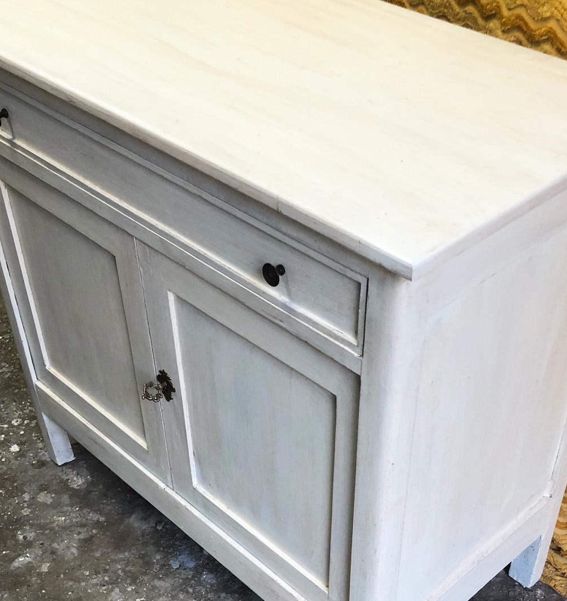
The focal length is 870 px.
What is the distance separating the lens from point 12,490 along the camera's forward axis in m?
1.76

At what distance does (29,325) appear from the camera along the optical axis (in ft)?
5.27

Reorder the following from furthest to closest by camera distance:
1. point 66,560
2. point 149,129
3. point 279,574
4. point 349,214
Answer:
point 66,560, point 279,574, point 149,129, point 349,214

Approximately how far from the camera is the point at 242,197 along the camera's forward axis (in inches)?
36.4

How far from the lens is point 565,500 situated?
57.8 inches

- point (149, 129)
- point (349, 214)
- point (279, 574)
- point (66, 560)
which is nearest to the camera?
point (349, 214)

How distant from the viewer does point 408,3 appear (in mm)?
1352

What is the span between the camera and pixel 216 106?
1.00 meters

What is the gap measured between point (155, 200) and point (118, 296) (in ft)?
0.85

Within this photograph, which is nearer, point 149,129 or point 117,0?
point 149,129

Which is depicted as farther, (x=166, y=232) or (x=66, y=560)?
(x=66, y=560)

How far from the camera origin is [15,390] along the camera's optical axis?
78.9 inches

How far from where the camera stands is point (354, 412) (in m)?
0.96

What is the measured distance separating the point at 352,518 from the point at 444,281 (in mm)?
361

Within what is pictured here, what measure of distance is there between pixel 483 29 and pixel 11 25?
66 centimetres

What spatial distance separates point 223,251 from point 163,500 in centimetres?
62

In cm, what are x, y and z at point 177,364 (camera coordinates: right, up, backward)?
(-15, -9, -123)

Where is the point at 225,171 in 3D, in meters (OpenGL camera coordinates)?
(-0.06, 0.13, -0.89)

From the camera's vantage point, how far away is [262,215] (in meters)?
0.91

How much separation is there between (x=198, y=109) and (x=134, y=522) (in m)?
0.97

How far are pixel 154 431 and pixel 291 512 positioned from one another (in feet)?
1.03

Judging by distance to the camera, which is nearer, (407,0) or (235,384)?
(235,384)

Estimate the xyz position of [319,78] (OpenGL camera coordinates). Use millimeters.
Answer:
(44, 266, -1056)
